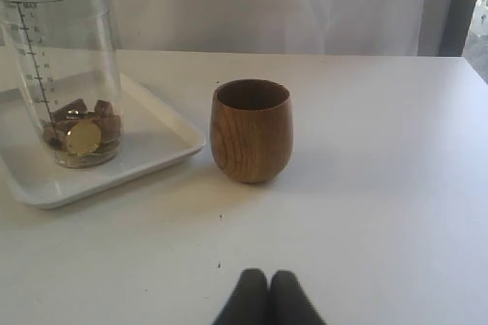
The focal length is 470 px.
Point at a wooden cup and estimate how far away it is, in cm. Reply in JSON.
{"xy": [252, 129], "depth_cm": 42.4}
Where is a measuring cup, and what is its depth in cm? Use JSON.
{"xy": [63, 77], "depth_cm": 43.5}
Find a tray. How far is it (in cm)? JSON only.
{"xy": [149, 149], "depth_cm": 51.8}
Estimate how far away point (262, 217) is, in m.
0.428
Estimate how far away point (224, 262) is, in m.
0.377
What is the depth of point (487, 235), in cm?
41.2
